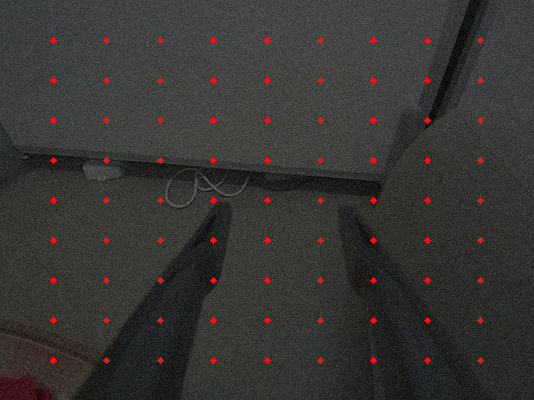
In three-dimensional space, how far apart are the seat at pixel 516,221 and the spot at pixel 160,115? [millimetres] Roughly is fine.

~620 millimetres

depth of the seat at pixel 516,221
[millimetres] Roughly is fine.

~137 millimetres

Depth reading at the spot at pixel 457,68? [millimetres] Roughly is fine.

~453 millimetres

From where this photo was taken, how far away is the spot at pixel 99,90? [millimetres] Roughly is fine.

~583 millimetres

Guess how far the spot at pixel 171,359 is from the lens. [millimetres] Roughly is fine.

~63 millimetres

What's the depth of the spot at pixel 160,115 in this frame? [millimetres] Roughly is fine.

~599 millimetres

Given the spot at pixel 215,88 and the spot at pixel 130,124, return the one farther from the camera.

the spot at pixel 130,124

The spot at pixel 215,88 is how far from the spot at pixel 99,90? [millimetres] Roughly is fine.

~250 millimetres

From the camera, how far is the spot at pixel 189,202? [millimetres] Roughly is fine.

~653 millimetres

